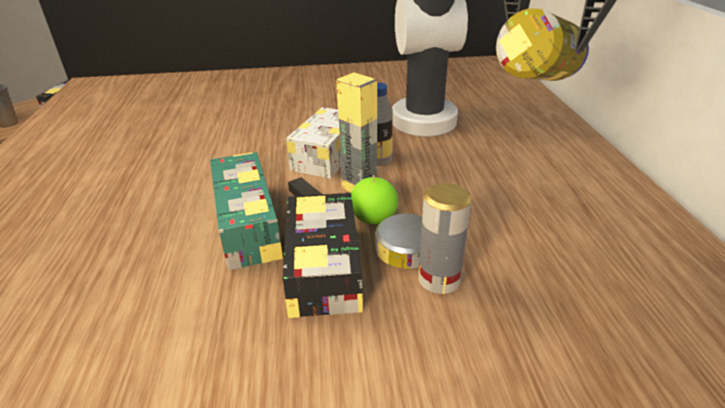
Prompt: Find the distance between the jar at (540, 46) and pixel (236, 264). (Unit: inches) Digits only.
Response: 17.4

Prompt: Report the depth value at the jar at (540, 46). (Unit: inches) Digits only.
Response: 17.3

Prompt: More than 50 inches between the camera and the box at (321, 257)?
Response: no

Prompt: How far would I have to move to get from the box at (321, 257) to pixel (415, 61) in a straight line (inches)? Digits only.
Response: 19.3

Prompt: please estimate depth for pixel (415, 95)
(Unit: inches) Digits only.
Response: 36.9

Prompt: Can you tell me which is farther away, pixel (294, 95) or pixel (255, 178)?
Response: pixel (294, 95)

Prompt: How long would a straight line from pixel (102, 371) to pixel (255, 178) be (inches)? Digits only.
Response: 12.2

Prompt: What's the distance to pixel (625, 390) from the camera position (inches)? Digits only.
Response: 19.2

